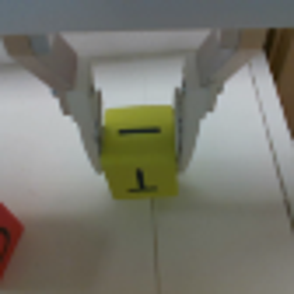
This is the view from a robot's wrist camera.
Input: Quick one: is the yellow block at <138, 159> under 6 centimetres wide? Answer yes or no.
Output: yes
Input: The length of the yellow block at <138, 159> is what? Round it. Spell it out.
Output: five centimetres
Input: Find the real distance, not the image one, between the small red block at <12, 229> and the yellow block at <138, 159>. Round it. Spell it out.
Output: eight centimetres
